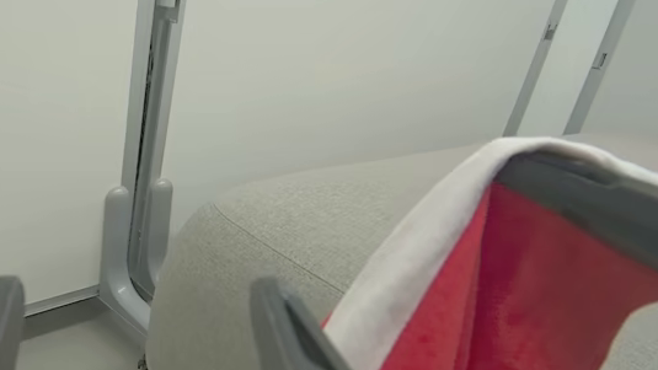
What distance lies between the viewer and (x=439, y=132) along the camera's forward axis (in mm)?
1430

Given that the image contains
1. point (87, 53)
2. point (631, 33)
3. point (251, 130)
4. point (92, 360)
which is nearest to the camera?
point (87, 53)

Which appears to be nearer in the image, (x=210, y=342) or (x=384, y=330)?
(x=384, y=330)

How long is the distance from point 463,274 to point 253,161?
0.88 m

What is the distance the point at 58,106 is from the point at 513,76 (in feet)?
3.63

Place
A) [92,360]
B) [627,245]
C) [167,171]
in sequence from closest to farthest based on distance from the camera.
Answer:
[627,245]
[92,360]
[167,171]

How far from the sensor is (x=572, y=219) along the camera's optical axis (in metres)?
0.17

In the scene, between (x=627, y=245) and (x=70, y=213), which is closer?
(x=627, y=245)

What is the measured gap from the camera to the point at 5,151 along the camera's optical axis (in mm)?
663

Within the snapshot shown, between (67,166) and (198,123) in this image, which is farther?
(198,123)

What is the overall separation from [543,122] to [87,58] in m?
1.16

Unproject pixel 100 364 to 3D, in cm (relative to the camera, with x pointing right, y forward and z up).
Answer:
(-32.4, 80.6, -26.1)

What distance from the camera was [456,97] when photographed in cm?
141.4

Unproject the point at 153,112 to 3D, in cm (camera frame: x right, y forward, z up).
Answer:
(-24.3, 82.7, 10.5)

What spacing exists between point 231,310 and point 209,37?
1.484ft

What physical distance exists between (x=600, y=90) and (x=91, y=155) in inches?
45.40

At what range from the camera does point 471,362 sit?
0.18m

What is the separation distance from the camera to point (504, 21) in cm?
141.4

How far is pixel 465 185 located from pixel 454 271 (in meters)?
0.02

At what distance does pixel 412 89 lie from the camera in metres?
1.28

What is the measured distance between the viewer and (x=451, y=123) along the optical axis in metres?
1.45

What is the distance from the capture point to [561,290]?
0.17m

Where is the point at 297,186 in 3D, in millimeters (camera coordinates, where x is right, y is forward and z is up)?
(-34, 656, -1)
